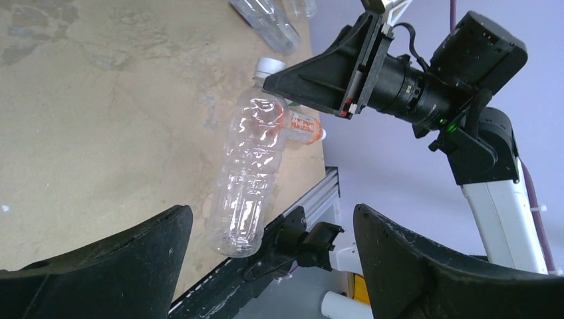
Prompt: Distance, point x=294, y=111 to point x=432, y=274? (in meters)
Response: ~0.545 m

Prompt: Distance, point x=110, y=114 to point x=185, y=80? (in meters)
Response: ~0.121 m

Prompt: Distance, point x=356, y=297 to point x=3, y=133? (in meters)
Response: ~0.975 m

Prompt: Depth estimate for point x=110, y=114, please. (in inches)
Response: ~13.8 in

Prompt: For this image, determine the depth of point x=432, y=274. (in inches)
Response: ~2.8 in

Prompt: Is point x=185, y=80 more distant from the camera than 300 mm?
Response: yes

